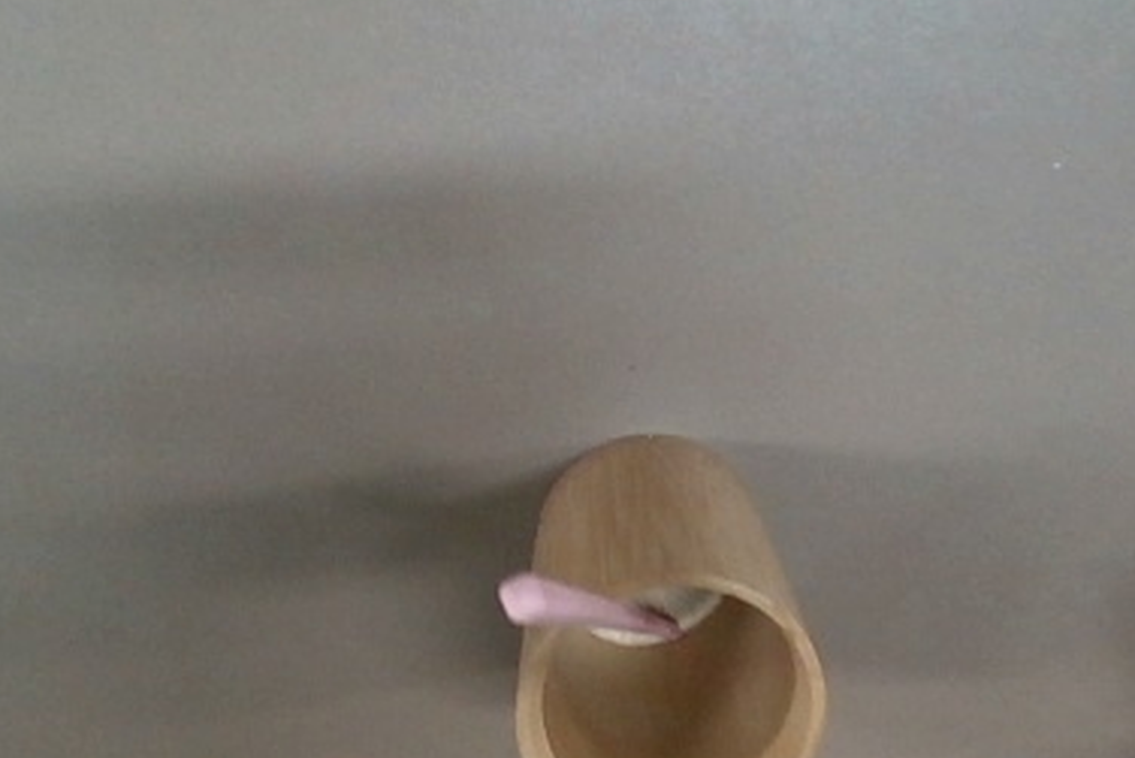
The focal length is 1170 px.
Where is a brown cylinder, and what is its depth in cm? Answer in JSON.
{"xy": [674, 680], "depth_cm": 38.7}
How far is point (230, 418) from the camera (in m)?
0.397
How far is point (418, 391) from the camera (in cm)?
39.5
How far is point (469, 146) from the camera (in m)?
0.369
